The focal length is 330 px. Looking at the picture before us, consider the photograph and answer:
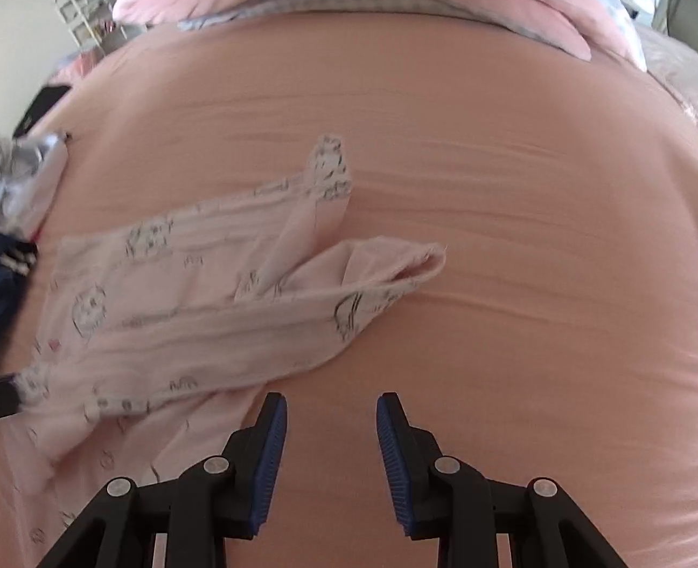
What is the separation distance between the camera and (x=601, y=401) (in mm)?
109

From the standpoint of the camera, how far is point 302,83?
254 mm

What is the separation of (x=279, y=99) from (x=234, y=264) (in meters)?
0.166

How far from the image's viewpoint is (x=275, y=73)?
27.6 cm

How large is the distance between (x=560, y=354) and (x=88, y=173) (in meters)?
0.416

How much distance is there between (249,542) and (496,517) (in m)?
0.098

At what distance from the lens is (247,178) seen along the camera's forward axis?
19.7 centimetres

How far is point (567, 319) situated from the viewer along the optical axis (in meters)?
0.129

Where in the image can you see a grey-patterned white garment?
(7,178)

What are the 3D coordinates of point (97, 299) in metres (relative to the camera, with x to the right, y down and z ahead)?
(-0.161, 0.006, 0.169)

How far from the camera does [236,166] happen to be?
205 mm

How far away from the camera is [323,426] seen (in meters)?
0.121

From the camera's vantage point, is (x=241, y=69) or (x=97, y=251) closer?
(x=97, y=251)

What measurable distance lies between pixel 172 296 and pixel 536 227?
0.197 meters

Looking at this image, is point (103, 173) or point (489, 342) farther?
point (103, 173)

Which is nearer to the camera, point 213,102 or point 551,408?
point 551,408

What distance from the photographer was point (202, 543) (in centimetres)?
4.5

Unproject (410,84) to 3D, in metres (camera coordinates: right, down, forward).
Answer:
(0.052, -0.163, 0.234)
